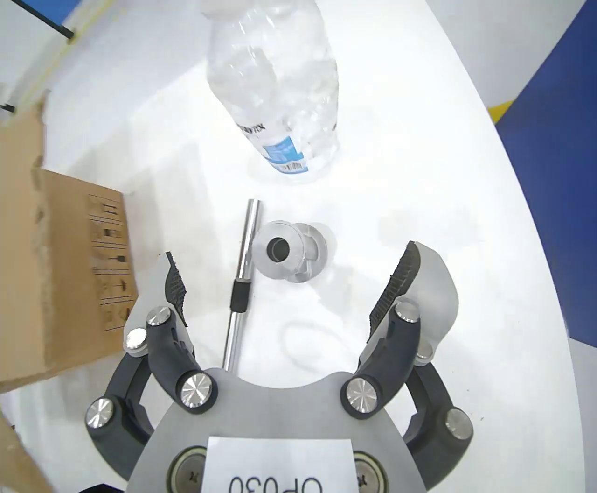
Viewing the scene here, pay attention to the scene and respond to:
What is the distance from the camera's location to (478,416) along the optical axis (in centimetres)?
16.3

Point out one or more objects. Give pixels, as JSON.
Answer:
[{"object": "short shiny metal spool", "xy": [305, 262]}]

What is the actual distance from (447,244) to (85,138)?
578 mm

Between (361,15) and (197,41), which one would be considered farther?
(197,41)

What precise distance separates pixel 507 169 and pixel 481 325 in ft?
0.431

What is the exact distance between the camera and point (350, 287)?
20.9 centimetres

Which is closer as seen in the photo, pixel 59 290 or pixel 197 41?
pixel 59 290

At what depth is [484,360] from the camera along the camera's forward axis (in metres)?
0.166

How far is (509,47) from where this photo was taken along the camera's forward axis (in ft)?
2.305

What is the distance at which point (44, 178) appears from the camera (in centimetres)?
24.3

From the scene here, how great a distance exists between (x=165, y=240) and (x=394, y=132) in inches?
11.71

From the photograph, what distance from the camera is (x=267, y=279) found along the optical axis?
239 millimetres

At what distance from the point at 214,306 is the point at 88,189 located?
23.2 cm

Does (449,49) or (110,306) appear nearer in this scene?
(449,49)

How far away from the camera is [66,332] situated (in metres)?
0.224

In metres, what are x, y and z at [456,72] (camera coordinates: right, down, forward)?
(0.159, -0.156, 0.191)

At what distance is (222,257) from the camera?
0.859 ft

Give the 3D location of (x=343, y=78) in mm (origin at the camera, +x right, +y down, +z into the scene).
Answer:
(60, -171, 229)
